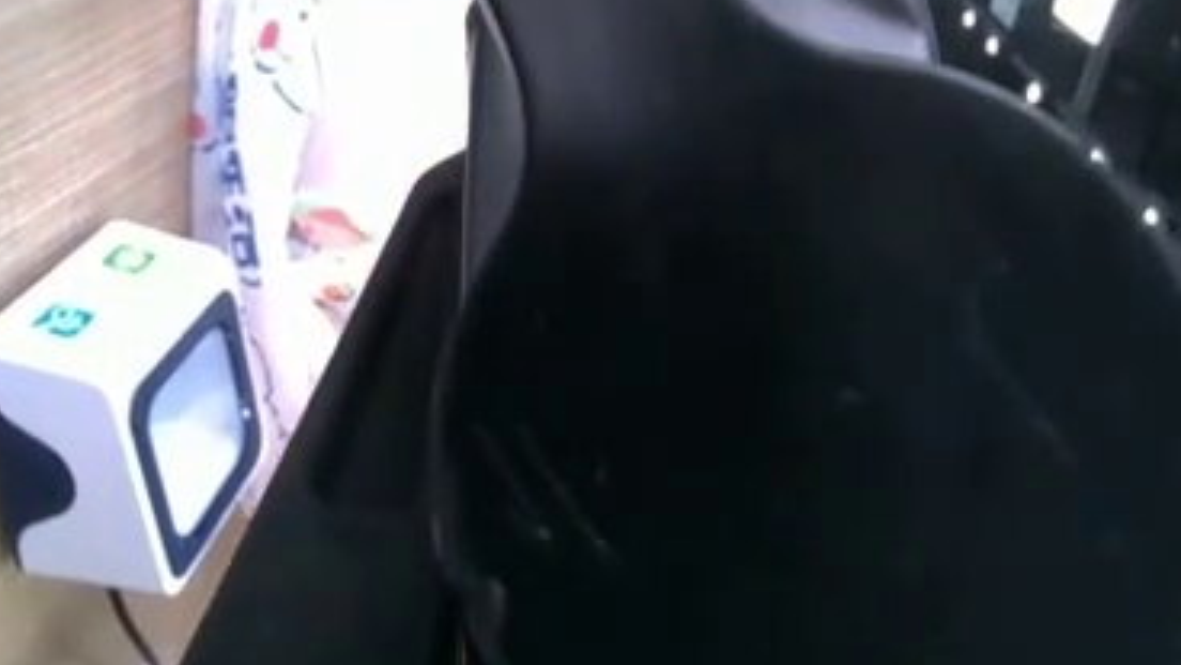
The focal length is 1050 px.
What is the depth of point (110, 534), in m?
0.383
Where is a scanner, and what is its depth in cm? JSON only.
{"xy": [123, 422], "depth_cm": 36.0}
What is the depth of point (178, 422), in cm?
39.5
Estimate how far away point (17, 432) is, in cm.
36.6
